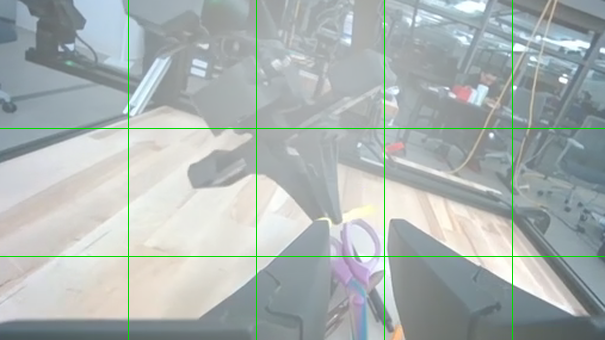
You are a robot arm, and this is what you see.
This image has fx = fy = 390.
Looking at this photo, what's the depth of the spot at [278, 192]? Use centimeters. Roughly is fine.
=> ~55 cm
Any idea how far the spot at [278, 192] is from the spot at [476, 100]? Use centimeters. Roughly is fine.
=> ~351 cm
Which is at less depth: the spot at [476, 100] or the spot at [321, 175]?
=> the spot at [321, 175]
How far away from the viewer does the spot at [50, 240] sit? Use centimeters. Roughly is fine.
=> ~34 cm
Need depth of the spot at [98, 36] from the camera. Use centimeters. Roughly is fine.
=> ~368 cm
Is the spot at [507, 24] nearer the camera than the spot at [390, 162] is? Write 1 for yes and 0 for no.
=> 0
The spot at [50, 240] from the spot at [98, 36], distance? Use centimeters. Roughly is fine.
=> ~393 cm
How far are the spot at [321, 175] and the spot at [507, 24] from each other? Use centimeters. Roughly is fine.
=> ~446 cm
